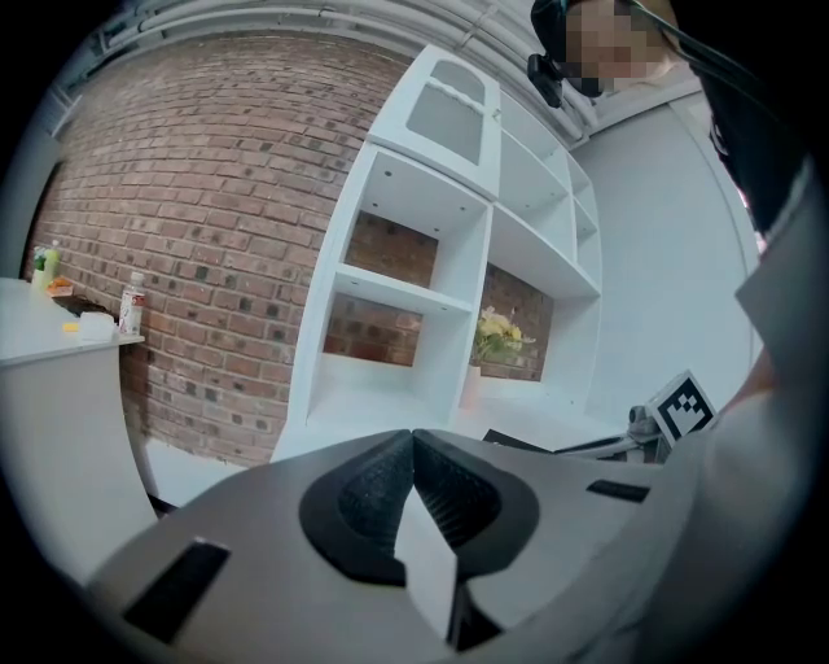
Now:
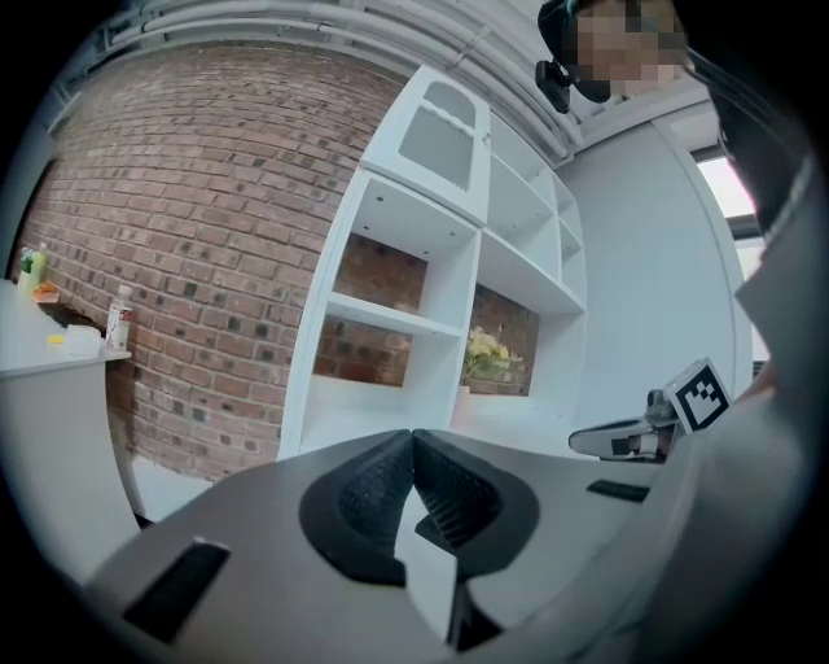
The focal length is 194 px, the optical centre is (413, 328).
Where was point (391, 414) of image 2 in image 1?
[401, 393]
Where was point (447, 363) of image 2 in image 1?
[457, 341]
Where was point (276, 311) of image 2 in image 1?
[287, 291]
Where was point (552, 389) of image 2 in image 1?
[565, 375]
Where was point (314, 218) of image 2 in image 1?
[322, 198]
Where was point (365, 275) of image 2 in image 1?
[375, 254]
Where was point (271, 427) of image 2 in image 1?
[282, 406]
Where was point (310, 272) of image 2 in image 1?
[318, 252]
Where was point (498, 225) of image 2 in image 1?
[510, 203]
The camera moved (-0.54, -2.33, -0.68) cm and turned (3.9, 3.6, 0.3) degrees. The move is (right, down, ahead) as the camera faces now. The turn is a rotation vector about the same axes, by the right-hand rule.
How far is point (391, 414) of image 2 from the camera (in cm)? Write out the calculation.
In image 1: (401, 393)
Lens distortion: small
With the camera's turn undone = (401, 393) rotated by (-3.9, -3.6, -0.3) degrees = (389, 409)
Shift in y = 409 - 414 = -5 px, too small to triangulate
Estimated depth ≈ 49.7 cm
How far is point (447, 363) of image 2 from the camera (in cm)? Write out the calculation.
In image 1: (457, 341)
Lens distortion: small
With the camera's turn undone = (457, 341) rotated by (-3.9, -3.6, -0.3) degrees = (445, 354)
Shift in y = 354 - 363 = -9 px, too small to triangulate
Estimated depth ≈ 39.6 cm
